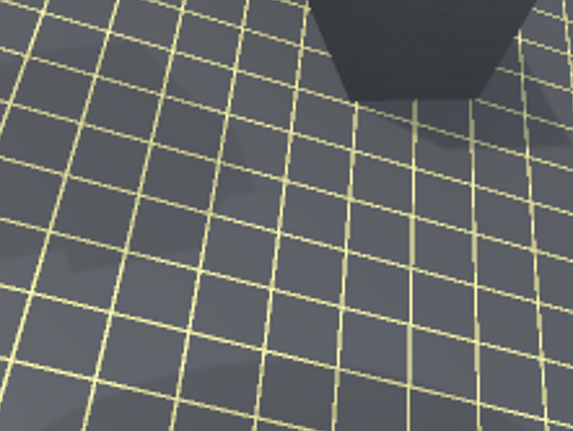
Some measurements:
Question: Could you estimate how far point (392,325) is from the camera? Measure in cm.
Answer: 25 cm

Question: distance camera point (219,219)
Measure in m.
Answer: 0.26 m

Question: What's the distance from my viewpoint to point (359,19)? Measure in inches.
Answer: 11 in

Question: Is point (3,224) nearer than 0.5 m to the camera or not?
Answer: Yes

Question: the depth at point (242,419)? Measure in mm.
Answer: 229 mm

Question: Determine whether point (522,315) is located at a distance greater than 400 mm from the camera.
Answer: No

